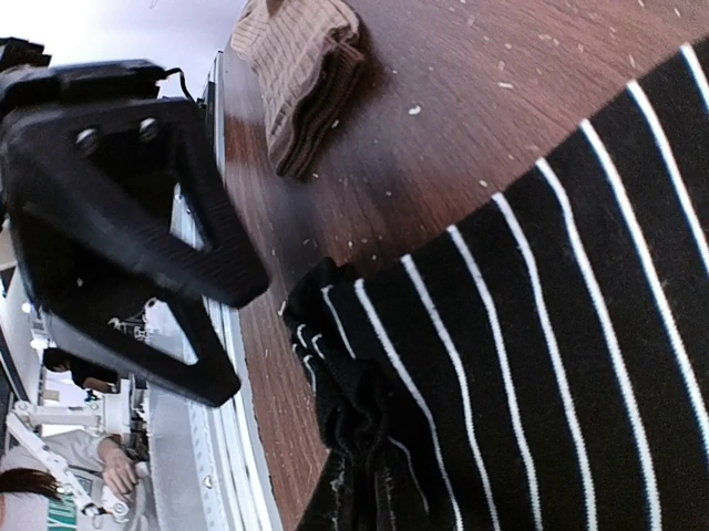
So how far away from us is point (525, 373) in this picture? I need it in metres. Number only. 0.065
Say the depth of point (160, 260). I need it in metres. Number only. 0.074
what's the gap in depth from point (401, 155) to point (305, 121)
I need it in metres. Number only. 0.041
Point (443, 48) and point (417, 459): distance? I need it in metres. Number only. 0.118
What distance separates point (587, 115) from the camera? I need it in metres. Number only. 0.065
Distance from camera to point (443, 48): does it exceed 0.05 m? True or false? true
